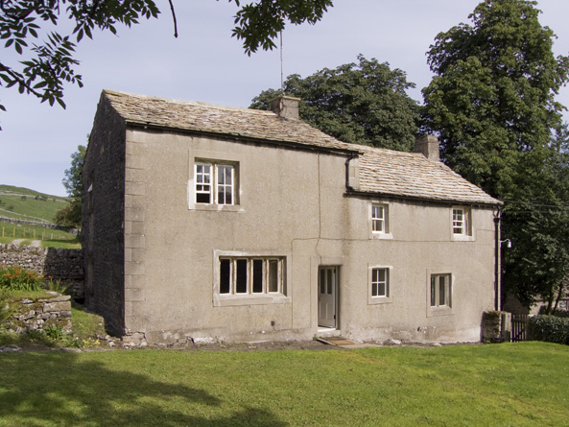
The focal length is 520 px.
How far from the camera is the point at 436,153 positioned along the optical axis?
2526 centimetres

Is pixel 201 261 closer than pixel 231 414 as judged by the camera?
No

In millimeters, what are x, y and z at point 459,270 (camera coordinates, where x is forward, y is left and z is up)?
(21116, -7085, -2297)

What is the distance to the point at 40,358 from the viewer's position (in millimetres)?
10635

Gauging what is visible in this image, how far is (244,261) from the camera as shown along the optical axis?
15601mm

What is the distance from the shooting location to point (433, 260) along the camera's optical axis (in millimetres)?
20134

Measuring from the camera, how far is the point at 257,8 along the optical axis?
22.1ft

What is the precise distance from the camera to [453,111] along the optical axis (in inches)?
1241

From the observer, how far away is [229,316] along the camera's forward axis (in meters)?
14.9

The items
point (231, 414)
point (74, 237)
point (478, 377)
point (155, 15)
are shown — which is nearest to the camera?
point (155, 15)

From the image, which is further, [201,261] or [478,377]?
[201,261]

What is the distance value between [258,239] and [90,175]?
7.51m

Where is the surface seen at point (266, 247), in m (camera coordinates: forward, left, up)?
(15.80, 0.55, -1.02)

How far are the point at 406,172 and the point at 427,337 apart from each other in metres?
6.63

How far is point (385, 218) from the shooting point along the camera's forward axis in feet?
62.1

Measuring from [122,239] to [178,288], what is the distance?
2017mm

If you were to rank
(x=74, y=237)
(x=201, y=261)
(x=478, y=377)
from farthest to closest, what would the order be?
(x=74, y=237)
(x=201, y=261)
(x=478, y=377)

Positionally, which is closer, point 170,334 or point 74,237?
point 170,334

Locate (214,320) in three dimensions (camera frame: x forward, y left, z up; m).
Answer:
(14.69, 1.98, -3.01)

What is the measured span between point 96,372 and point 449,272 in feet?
48.7

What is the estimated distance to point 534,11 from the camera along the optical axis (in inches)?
1267

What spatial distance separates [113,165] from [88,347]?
5325 millimetres

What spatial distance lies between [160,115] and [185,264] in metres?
4.33
